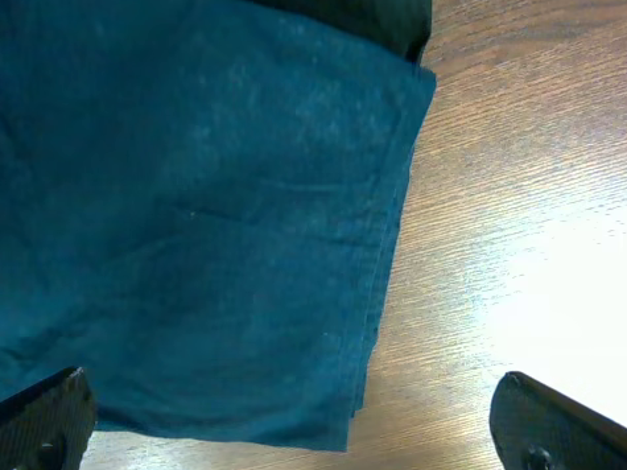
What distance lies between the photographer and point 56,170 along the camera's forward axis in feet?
0.924

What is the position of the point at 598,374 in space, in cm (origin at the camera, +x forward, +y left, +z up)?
(29.9, -19.4, -9.5)

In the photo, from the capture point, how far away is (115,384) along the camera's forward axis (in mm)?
317

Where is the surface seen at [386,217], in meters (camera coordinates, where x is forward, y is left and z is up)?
(0.285, -0.047, 0.012)

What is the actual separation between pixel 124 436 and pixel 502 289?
31.2cm

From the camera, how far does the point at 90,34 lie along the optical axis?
0.256 meters

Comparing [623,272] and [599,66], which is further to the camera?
[623,272]

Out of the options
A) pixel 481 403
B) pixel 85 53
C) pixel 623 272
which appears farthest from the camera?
pixel 481 403

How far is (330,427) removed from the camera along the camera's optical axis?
1.048 ft

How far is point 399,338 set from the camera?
1.000 ft

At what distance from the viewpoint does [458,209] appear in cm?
28.5

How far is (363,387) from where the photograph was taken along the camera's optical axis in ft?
1.031

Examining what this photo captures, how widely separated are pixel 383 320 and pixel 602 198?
159 millimetres

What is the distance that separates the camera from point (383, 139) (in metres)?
0.273

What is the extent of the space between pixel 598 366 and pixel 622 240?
87 mm

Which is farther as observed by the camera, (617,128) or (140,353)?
(140,353)

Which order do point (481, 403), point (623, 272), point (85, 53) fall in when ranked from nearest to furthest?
point (85, 53)
point (623, 272)
point (481, 403)

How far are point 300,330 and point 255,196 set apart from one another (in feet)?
0.328

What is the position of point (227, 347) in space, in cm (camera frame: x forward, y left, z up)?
(30.4, 6.2, -8.1)

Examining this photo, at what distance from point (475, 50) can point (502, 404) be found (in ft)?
0.771

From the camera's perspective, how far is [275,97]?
263mm

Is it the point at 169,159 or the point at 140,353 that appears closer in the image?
the point at 169,159

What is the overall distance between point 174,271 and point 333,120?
148 millimetres
